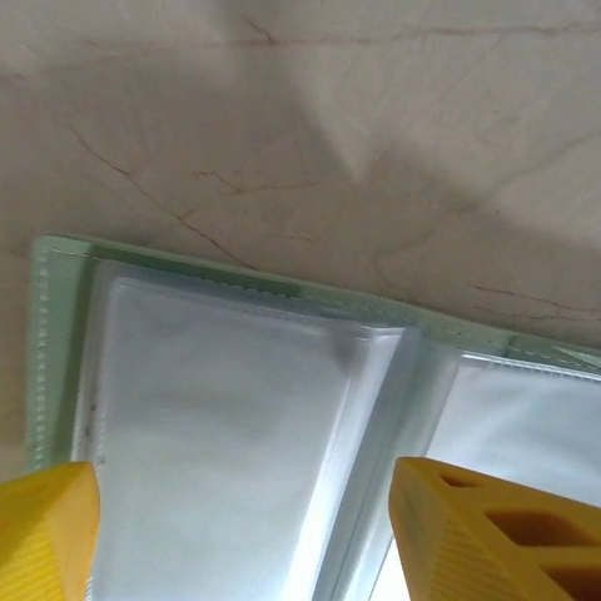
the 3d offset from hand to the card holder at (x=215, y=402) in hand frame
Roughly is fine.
1 centimeter to the left, 1 centimeter up, 2 centimeters forward
